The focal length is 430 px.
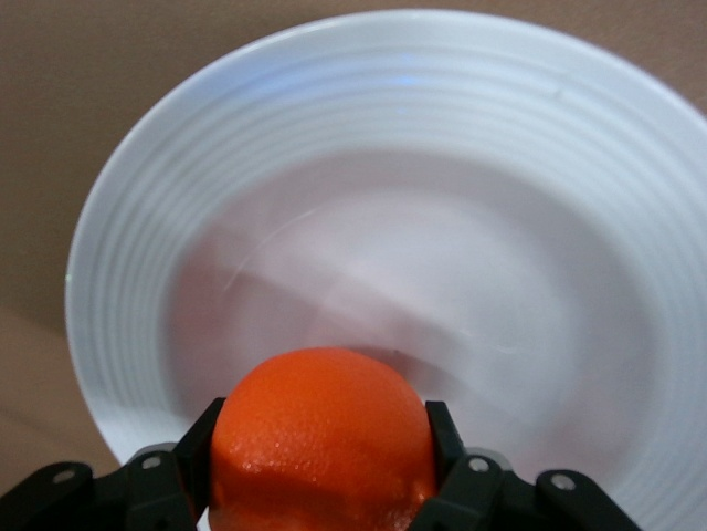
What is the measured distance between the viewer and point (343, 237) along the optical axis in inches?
5.58

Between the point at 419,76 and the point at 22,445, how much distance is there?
248 millimetres

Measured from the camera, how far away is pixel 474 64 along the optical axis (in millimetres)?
110

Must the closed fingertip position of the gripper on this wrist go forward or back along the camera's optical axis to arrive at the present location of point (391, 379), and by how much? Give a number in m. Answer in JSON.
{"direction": "back", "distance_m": 0.031}

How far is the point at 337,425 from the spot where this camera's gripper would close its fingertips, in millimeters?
54

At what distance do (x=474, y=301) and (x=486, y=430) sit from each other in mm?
55

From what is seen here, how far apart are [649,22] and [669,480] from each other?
0.138 meters

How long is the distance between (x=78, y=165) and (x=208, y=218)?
2.03 inches

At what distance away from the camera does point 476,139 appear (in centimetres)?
12.5

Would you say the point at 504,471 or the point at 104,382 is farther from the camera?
the point at 104,382

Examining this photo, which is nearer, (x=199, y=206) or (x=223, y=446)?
(x=223, y=446)

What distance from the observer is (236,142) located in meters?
0.131

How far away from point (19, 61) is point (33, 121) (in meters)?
0.018

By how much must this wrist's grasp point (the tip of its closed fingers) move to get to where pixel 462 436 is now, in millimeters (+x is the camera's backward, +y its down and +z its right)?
(-1, 2, 51)

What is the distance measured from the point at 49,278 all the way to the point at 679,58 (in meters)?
0.226

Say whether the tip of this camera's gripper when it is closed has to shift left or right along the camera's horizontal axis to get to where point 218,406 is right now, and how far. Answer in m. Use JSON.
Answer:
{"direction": "left", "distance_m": 0.036}

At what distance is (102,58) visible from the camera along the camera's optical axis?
0.135m

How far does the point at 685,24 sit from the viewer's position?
113 mm

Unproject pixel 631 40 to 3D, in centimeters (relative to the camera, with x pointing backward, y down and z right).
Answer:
(-11.5, -6.2, 7.5)

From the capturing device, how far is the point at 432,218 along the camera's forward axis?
13.5cm

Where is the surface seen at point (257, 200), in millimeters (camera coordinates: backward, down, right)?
(-147, -24, -34)

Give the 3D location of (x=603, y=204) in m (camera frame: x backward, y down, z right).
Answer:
(-0.124, -0.019, 0.072)

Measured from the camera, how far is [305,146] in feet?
0.440

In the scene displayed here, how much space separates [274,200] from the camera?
0.478 ft
